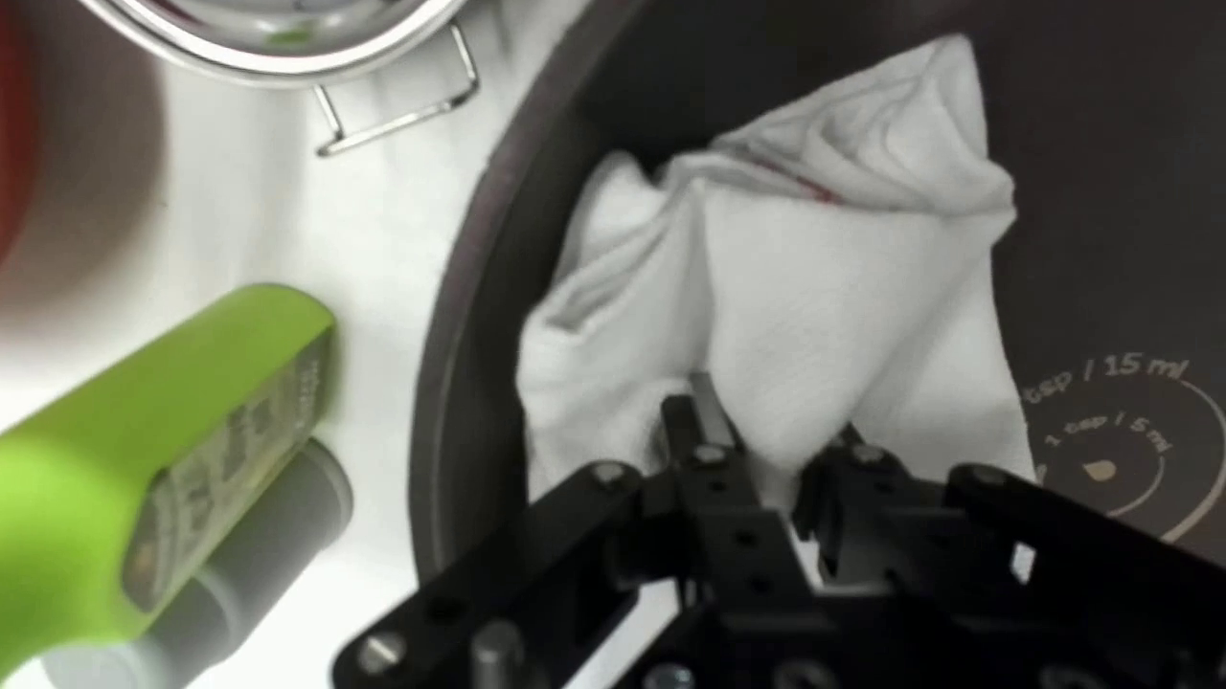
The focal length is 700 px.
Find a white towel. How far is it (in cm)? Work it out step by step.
Pixel: (781, 269)
Edges: (535, 310), (988, 257)
Apparent size = √((988 - 535)² + (310 - 257)²) = 456 px
Real size ≈ 9.9 cm
Distance from the camera = focal length × real size / apparent size = 700 × 9.9 / 456 = 15.2 cm
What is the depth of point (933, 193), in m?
0.149
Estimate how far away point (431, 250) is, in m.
0.180
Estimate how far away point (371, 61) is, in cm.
13.2
